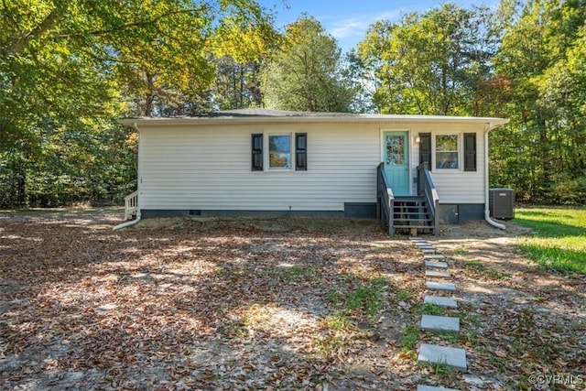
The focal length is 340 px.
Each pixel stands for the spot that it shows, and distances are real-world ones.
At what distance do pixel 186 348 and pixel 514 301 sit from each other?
3.14 m

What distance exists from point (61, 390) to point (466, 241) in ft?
22.5

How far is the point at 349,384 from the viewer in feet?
6.89

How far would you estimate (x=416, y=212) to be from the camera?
8164 mm

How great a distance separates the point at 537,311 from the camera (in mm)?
3156

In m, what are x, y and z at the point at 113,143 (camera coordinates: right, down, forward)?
(-9.49, -2.77, 18.08)

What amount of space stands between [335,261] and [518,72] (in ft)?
62.0

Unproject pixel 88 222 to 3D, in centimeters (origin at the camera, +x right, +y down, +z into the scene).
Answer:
(-631, 85, 1052)

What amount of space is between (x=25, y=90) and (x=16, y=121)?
3.39 m

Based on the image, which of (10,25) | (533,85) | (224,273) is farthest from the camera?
(533,85)

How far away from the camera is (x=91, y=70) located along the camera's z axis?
9672 millimetres

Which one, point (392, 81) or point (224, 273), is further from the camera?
point (392, 81)

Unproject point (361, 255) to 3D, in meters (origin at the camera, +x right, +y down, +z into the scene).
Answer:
(1.11, 0.98, 5.53)

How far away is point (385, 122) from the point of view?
359 inches

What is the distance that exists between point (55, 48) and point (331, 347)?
9906 mm

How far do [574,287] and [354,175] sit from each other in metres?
5.90

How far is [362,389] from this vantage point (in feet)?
6.70

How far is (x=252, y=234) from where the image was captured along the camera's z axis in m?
7.93

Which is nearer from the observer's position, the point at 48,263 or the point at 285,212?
the point at 48,263

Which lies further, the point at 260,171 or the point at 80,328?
the point at 260,171

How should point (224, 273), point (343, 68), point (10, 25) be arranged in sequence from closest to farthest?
1. point (224, 273)
2. point (10, 25)
3. point (343, 68)

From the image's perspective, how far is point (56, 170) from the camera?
1631 centimetres

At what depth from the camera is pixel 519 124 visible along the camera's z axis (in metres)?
18.2
